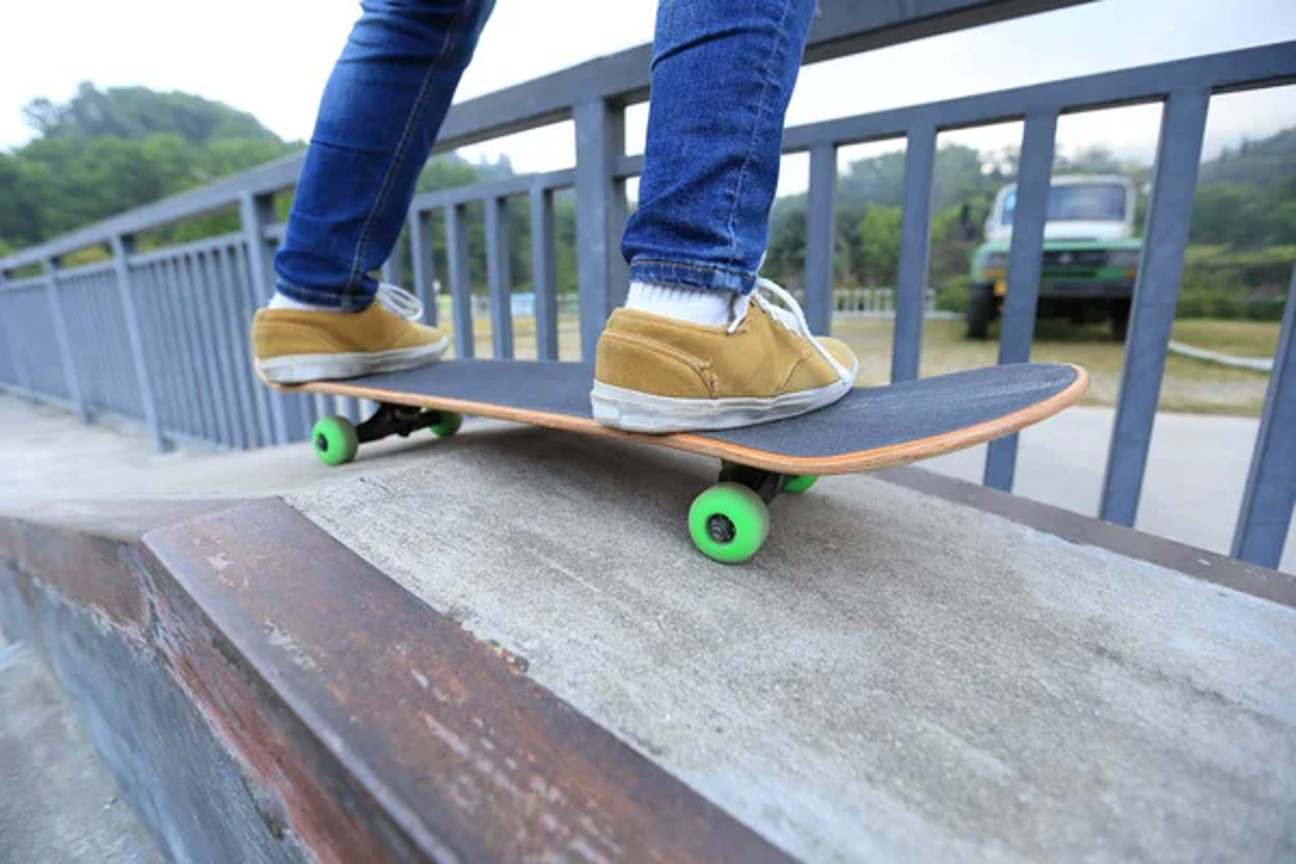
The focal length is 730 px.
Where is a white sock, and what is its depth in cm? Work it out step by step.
Position in the image: (683, 303)
Endpoints: (629, 297), (733, 309)
Apparent size = √((733 − 629)² + (309 − 297)²) = 105 px
Physical size ≈ 9.3 cm
Depth = focal length × physical size / apparent size = 730 × 9.3 / 105 = 64.7 cm
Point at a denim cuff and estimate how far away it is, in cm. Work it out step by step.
Position in the image: (692, 275)
Endpoints: (631, 268), (754, 281)
Apparent size = √((754 − 631)² + (281 − 268)²) = 124 px
Physical size ≈ 10.9 cm
Depth = focal length × physical size / apparent size = 730 × 10.9 / 124 = 64.2 cm
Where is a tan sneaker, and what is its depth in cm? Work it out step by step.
Position in the image: (716, 368)
Endpoints: (595, 379), (854, 357)
Apparent size = √((854 − 595)² + (379 − 357)²) = 260 px
Physical size ≈ 23.2 cm
Depth = focal length × physical size / apparent size = 730 × 23.2 / 260 = 65.1 cm
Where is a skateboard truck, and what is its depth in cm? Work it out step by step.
Position in the image: (379, 428)
Endpoints: (312, 441), (463, 415)
Apparent size = √((463 − 312)² + (441 − 415)²) = 153 px
Physical size ≈ 21.4 cm
Depth = focal length × physical size / apparent size = 730 × 21.4 / 153 = 102.1 cm
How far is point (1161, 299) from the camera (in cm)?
86.9
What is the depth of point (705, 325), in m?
0.635
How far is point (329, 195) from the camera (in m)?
0.932
